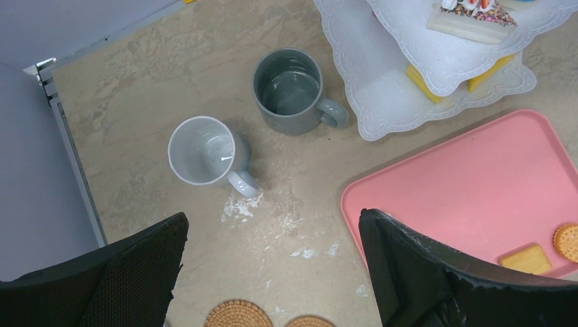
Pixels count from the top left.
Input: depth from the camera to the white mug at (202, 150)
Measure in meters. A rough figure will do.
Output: 0.44 m
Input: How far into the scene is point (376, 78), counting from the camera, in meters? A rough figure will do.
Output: 0.43 m
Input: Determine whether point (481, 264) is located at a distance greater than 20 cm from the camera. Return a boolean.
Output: False
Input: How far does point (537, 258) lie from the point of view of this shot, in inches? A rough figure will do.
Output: 15 in
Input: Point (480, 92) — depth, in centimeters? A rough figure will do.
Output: 41 cm
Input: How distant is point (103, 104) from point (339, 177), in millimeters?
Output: 401 mm
